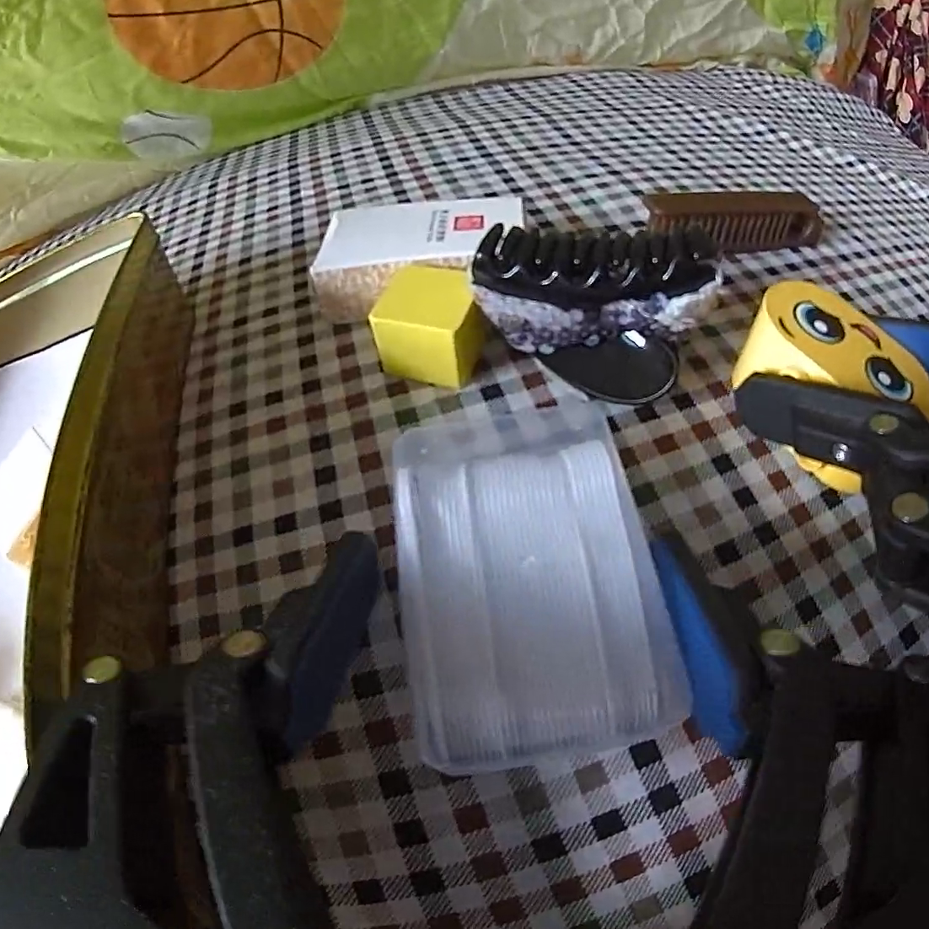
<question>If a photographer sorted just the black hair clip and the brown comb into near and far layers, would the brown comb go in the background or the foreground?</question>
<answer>The background</answer>
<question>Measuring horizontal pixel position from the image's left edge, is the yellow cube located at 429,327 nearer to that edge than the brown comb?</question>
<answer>Yes</answer>
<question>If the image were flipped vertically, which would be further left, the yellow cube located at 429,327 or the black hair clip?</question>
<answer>The yellow cube</answer>
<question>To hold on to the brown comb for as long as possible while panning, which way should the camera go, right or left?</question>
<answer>Right</answer>
